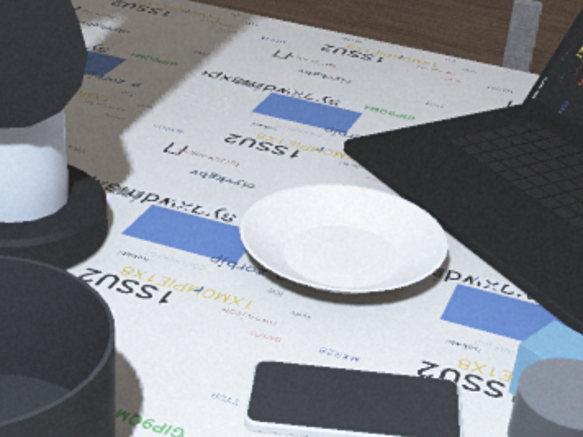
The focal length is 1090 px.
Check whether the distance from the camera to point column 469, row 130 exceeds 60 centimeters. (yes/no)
yes

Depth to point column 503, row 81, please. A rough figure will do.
126 centimeters

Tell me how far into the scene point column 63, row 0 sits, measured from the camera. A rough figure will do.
77 centimeters

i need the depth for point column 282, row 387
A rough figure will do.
74 centimeters

